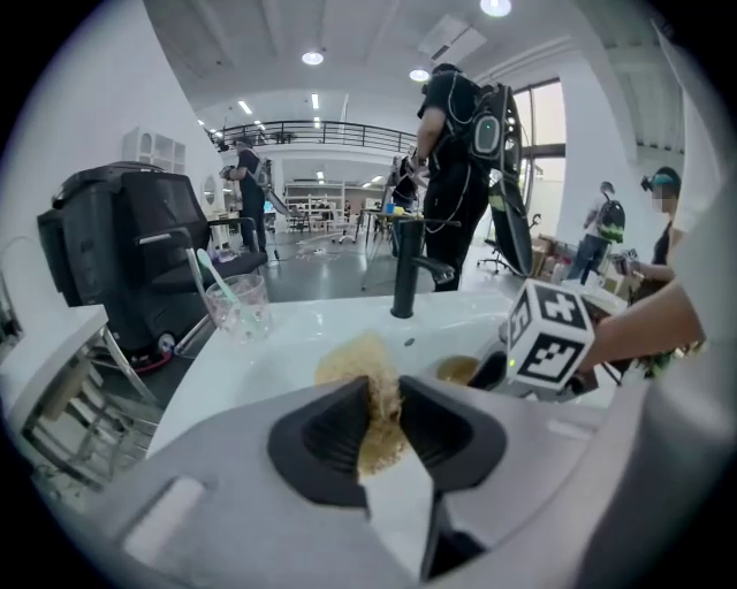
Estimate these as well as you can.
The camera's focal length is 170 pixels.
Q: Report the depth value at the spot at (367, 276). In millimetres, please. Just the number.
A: 1893
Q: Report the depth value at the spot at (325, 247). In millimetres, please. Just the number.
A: 2979
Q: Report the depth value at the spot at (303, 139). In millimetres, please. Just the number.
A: 4177
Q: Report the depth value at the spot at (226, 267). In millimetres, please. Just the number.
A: 707
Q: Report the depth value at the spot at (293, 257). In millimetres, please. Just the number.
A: 2395
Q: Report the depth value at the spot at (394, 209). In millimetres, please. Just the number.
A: 1288
